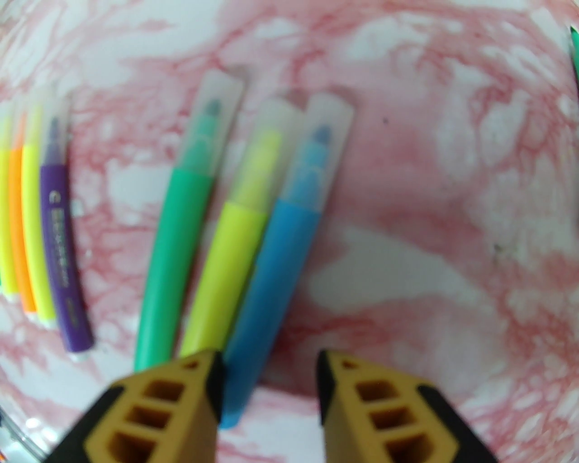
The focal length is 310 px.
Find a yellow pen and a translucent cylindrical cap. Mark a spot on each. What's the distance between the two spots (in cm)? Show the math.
Yellow pen: at (236, 242), depth ≈ 9.4 cm
Translucent cylindrical cap: at (328, 115), depth ≈ 9.7 cm
Difference across the image ≈ 5.2 cm
Depth difference = 9.7 - 9.4 = 0.3 cm
Total distance = sqrt(difference across the image^2 + depth difference^2) = sqrt(5.2^2 + 0.3^2) = 5.2 cm
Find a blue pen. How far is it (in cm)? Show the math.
Pixel: (296, 214)
Edges: (258, 255), (301, 269)
Apparent size = sqrt((301 - 258)^2 + (269 - 255)^2) = 45 px
Real size ≈ 1.4 cm
Depth = focal length * real size / apparent size = 310 * 1.4 / 45 = 9.6 cm
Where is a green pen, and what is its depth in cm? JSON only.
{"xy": [220, 92], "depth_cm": 10.4}
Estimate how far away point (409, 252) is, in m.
0.095
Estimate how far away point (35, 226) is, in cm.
11.5
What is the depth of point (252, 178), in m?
0.096
